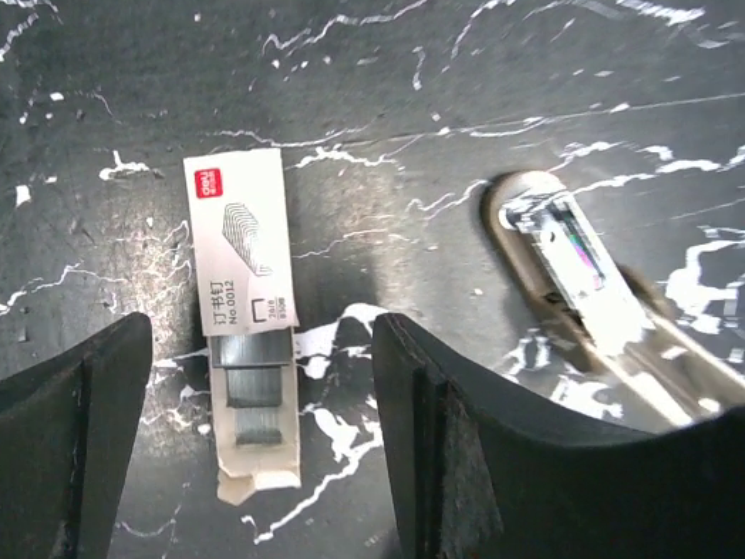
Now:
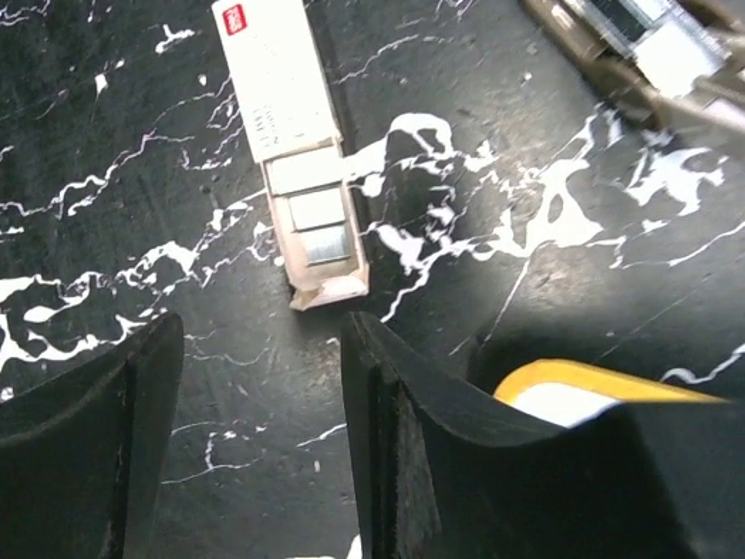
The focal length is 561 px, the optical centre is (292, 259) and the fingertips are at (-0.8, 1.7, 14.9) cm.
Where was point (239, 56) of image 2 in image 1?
[207, 222]
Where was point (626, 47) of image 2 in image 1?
[573, 300]
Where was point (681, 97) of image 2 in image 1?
[613, 357]
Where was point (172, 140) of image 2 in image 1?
[101, 278]
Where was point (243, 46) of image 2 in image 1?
[214, 213]
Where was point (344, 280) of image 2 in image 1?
[280, 475]
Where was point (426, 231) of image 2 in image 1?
[362, 420]
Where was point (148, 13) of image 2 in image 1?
[97, 133]
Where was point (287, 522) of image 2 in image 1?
out of view
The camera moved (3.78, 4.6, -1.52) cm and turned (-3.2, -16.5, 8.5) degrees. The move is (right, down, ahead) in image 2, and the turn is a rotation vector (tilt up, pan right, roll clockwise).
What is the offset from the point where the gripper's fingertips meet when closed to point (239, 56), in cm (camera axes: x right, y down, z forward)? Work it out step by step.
Same point in image 1: (207, 222)
Lens distortion: small
Corrected for the turn = (207, 222) rotated by (3.2, 16.5, -8.5) degrees = (362, 191)
Shift in y = 191 - 56 = 135 px
Pixels from centre = 191 - 259 = -68 px
Depth = (focal length * move down - pixels from centre * move ahead) / shift = (561 * 4.6 - (-68) * (-1.52)) / 135 = (2580.6 - 103.36) / 135 = 2477.24 / 135 = 18.3 cm
Right of the camera = (x - centre x) * depth / focal length = (239 - 292) * 18.3 / 561 = -1.7 cm
Down from the camera = (y - centre y) * depth / focal length = (56 - 259) * 18.3 / 561 = -6.6 cm
From the fingertips = (right, down, depth) - fingertips = (-1.7, -6.6, 18.3) - (-0.8, 1.7, 14.9) = (-0.9, -8.3, 3.4) cm
Is that point where the fingertips would close? no
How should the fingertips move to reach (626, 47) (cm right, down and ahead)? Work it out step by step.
Same point in image 1: (573, 300)
Lens distortion: small
Corrected for the turn = (573, 300) rotated by (3.2, 16.5, -8.5) degrees = (818, 209)
Shift in x = 818 - 626 = 192 px
Pixels from centre = 818 - 292 = 526 px
Depth = (focal length * move right - pixels from centre * move ahead) / shift = (561 * 3.78 - 526 * (-1.52)) / 192 = (2120.58 - (-799.52)) / 192 = 2920.1 / 192 = 15.2 cm
Right of the camera: about 9.2 cm
Down from the camera: about -5.8 cm
From the fingertips = (right, down, depth) - fingertips = (9.2, -5.8, 15.2) - (-0.8, 1.7, 14.9) = (10.0, -7.5, 0.3) cm
Is that point where the fingertips would close? no
